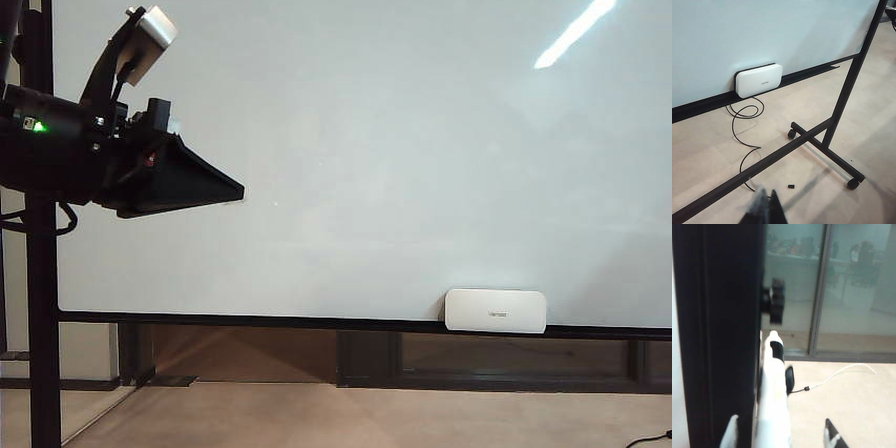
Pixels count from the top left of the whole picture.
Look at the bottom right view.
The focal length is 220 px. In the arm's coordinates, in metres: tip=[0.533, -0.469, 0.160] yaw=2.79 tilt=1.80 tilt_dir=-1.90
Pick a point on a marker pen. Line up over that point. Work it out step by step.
Marker pen: at (773, 404)
Spot straight below the gripper: (781, 421)
Offset right in the image: about -0.005 m
Offset up in the image: about 0.006 m
Image right, in the arm's axes = (cos(yaw), sin(yaw)) = (cos(2.79), sin(2.79)) = (-0.939, 0.344)
Image up, in the arm's axes = (-sin(yaw), cos(yaw)) = (-0.344, -0.939)
Move = offset right * image right + offset up * image up = -0.005 * (-0.939, 0.344) + 0.006 * (-0.344, -0.939) = (0.003, -0.007) m
Goal = tip + move = (0.533, -0.469) + (0.003, -0.007) = (0.536, -0.476) m
Length of the move = sqrt(0.003^2 + (-0.007)^2) = 0.008 m
Lined up before moving (within 0.02 m)? 0.008 < 0.02, so yes
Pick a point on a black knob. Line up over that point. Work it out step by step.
Black knob: at (773, 306)
Spot straight below the gripper: (781, 421)
Offset right in the image: about -0.010 m
Offset up in the image: about 0.011 m
Image right, in the arm's axes = (cos(yaw), sin(yaw)) = (cos(2.79), sin(2.79)) = (-0.939, 0.344)
Image up, in the arm's axes = (-sin(yaw), cos(yaw)) = (-0.344, -0.939)
Move = offset right * image right + offset up * image up = -0.010 * (-0.939, 0.344) + 0.011 * (-0.344, -0.939) = (0.006, -0.014) m
Goal = tip + move = (0.533, -0.469) + (0.006, -0.014) = (0.539, -0.483) m
Length of the move = sqrt(0.006^2 + (-0.014)^2) = 0.015 m
Lined up before moving (within 0.02 m)? 0.015 < 0.02, so yes
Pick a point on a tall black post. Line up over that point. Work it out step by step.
Tall black post: at (719, 333)
Spot straight below the gripper: (781, 421)
Offset right in the image: about -0.029 m
Offset up in the image: about 0.002 m
Image right, in the arm's axes = (cos(yaw), sin(yaw)) = (cos(2.79), sin(2.79)) = (-0.939, 0.344)
Image up, in the arm's axes = (-sin(yaw), cos(yaw)) = (-0.344, -0.939)
Move = offset right * image right + offset up * image up = -0.029 * (-0.939, 0.344) + 0.002 * (-0.344, -0.939) = (0.027, -0.012) m
Goal = tip + move = (0.533, -0.469) + (0.027, -0.012) = (0.560, -0.481) m
Length of the move = sqrt(0.027^2 + (-0.012)^2) = 0.030 m
Lined up before moving (within 0.02 m)? 0.030 >= 0.02, so no
